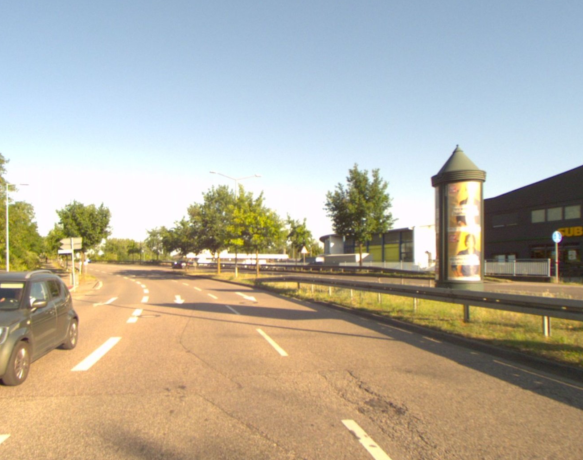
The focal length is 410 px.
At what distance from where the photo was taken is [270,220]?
33518 mm

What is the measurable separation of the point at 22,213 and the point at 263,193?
26.5m

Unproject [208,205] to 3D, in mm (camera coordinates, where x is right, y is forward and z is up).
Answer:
(-8999, 42087, 2575)

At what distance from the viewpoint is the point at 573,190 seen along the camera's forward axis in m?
35.2

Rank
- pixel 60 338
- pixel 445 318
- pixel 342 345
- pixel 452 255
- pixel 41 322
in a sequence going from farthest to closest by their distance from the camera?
pixel 452 255, pixel 445 318, pixel 342 345, pixel 60 338, pixel 41 322

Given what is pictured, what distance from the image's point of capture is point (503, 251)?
39519mm

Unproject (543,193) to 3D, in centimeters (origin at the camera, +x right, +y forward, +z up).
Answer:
(1934, 3715, 261)

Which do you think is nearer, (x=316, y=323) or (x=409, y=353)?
(x=409, y=353)

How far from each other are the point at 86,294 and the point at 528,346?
21603 mm

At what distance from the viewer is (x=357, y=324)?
36.2ft

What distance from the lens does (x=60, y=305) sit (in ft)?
22.9

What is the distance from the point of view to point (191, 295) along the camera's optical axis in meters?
21.3

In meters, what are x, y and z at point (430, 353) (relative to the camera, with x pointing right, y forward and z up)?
(2.38, 7.63, -2.23)

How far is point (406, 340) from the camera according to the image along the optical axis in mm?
8730

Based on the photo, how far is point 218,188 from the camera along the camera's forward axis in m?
45.6

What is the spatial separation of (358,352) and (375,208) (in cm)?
3171

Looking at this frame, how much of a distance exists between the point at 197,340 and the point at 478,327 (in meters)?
6.08

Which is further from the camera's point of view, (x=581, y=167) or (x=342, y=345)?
(x=581, y=167)

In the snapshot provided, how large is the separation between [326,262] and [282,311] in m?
35.8

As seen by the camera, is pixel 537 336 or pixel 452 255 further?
pixel 452 255

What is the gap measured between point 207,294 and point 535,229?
28670 mm

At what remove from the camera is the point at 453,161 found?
16.0 meters

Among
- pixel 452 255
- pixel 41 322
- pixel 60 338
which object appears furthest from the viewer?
pixel 452 255
